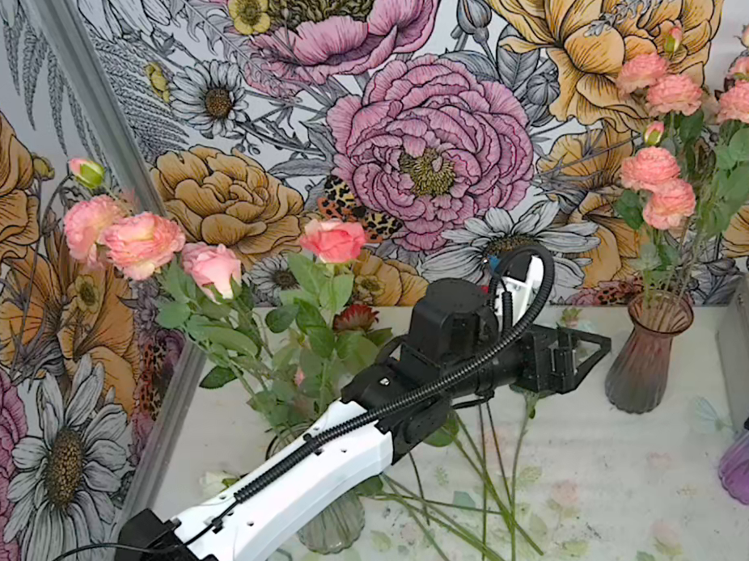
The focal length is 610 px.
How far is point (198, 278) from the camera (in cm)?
65.9
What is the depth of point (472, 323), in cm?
56.9
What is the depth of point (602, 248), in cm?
116.4
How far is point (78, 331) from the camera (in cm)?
90.0
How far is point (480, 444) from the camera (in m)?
1.03
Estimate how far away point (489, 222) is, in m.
1.12
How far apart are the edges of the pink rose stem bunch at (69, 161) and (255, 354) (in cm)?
26.1
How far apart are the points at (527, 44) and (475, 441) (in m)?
0.61
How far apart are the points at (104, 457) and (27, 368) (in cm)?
21.8
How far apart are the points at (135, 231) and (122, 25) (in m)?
0.44
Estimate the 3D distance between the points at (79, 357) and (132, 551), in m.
0.58
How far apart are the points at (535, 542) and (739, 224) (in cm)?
68.6
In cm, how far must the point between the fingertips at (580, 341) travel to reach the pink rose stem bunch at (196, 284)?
43.1
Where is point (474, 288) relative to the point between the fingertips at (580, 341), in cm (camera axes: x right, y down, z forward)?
-12.5, -4.5, -13.2
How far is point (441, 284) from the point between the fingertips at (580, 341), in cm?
21.1
